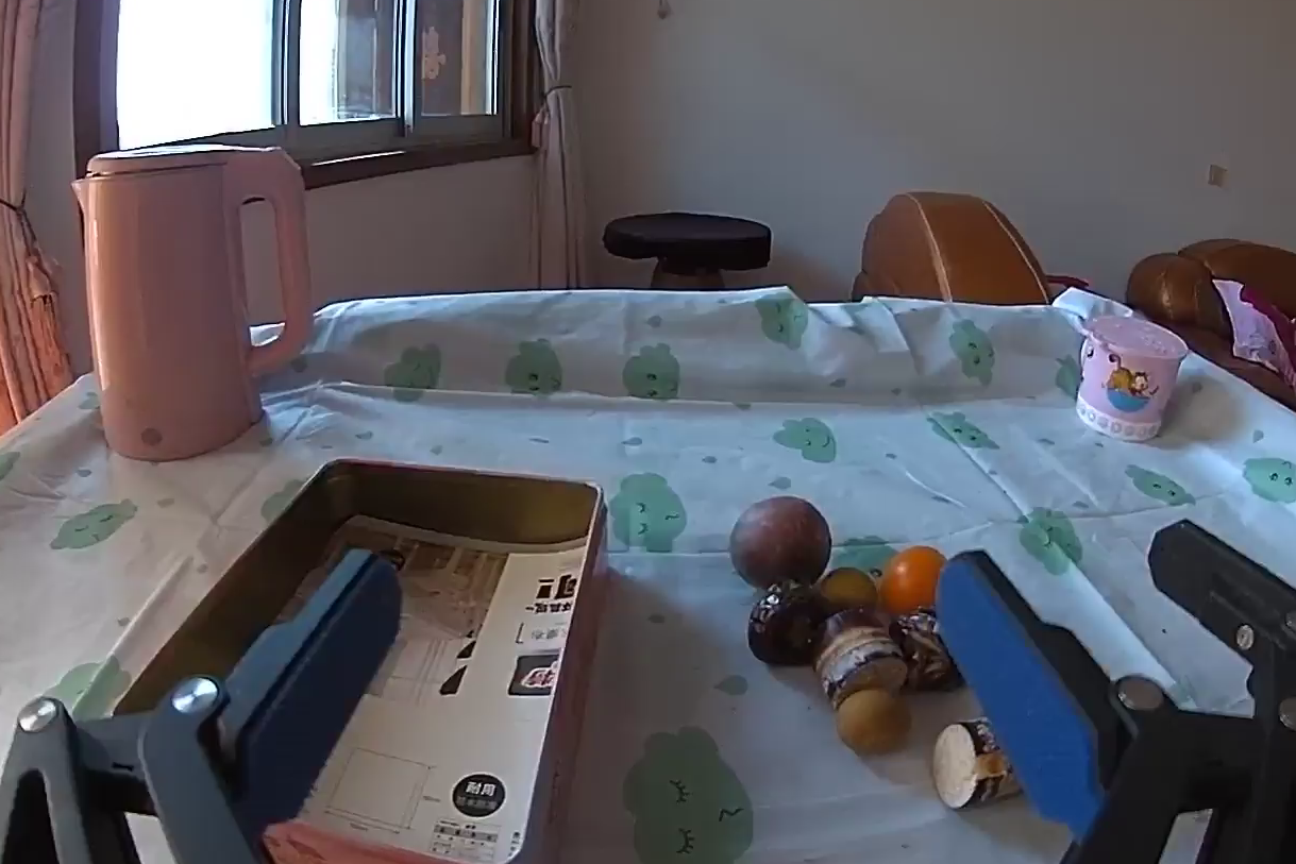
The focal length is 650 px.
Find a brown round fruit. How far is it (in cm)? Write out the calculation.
Location: (781, 538)
Edge pixels: (731, 547), (829, 537)
Span in pixels = √((829 - 731)² + (547 - 537)²) = 99 px
Actual span ≈ 4.5 cm
Distance from the camera = focal length · actual span / span in pixels = 650 · 4.5 / 99 = 29.5 cm
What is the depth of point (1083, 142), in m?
2.13
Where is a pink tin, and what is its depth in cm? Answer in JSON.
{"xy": [1130, 360], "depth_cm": 42.7}
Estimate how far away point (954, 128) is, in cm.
227.1
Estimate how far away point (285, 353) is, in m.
0.43
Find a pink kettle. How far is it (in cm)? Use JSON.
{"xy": [180, 366], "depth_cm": 36.1}
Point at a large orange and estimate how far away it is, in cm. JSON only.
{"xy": [911, 572], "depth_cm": 27.0}
